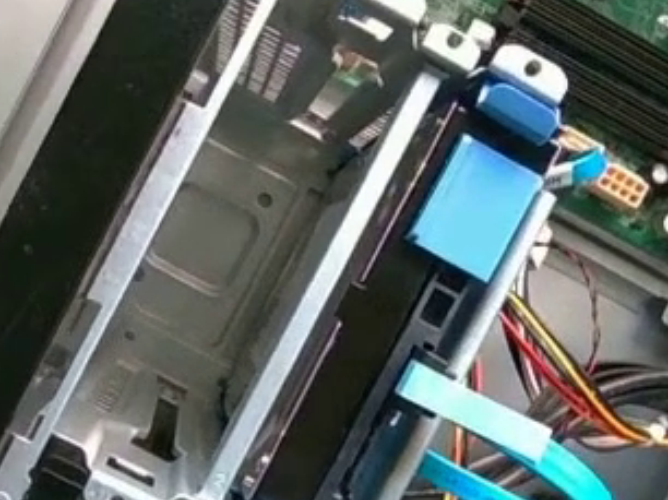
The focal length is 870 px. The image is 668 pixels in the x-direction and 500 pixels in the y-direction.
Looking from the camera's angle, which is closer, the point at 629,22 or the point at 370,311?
the point at 370,311

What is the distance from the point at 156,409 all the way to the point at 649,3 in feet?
0.791

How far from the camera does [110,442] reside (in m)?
0.203

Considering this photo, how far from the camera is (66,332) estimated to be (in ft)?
0.547

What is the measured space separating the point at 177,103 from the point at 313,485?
0.289 feet

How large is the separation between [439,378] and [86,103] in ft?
0.296

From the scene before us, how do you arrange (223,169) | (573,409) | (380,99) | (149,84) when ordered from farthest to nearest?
(223,169)
(573,409)
(380,99)
(149,84)

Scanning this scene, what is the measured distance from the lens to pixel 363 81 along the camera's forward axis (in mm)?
240

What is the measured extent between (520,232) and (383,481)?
0.065 m

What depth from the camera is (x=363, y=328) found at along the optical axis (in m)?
0.193

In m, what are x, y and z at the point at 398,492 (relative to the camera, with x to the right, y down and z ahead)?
(0.015, 0.056, 0.200)

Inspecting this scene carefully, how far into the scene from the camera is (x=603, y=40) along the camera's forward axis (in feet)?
1.108

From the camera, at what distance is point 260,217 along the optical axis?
33.8 cm

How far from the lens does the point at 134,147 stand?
16.5 centimetres

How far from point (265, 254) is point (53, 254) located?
0.178 meters

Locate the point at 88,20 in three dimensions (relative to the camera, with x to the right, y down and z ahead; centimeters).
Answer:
(-9.6, -8.9, 33.3)

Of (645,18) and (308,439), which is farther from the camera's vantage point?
(645,18)

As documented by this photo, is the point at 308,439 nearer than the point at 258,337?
Yes

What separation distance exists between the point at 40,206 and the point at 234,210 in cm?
17.6

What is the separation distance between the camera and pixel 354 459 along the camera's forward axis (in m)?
0.192

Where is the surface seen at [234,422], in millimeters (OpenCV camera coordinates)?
(-22, 38, 188)

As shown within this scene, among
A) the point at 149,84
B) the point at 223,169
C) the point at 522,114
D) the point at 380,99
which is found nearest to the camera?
the point at 149,84

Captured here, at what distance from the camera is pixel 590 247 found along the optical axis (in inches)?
13.98
